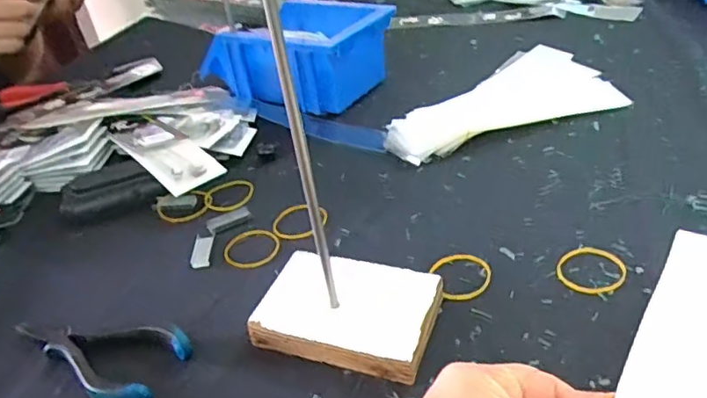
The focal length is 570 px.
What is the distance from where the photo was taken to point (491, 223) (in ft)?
1.346

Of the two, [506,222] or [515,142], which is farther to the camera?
[515,142]

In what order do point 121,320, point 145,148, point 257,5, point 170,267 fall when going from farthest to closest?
point 257,5, point 145,148, point 170,267, point 121,320

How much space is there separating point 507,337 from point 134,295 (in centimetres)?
24.9

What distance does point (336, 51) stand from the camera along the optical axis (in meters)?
0.535

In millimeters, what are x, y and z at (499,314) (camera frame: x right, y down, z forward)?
(88, 69, 340)

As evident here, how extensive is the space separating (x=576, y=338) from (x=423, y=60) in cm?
43.3

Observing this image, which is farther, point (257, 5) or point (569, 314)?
point (257, 5)

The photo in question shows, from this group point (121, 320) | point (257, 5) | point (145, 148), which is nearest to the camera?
point (121, 320)

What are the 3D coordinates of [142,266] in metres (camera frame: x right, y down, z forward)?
(-0.152, 0.049, 0.419)

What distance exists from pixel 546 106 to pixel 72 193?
423 mm

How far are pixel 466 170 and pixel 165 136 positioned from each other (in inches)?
10.49

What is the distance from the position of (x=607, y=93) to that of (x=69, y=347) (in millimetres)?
494

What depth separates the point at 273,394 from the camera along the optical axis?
1.026 feet

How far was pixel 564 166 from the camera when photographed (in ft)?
1.506

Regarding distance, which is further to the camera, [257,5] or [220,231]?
[257,5]

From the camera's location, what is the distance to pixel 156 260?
42.3cm

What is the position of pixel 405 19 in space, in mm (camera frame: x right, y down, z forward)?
(74, -251, 807)

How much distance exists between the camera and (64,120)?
0.541 metres

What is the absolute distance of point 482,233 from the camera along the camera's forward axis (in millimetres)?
403

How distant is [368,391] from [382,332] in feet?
0.106

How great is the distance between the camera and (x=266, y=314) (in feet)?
1.113

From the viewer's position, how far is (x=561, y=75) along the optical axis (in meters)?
0.575
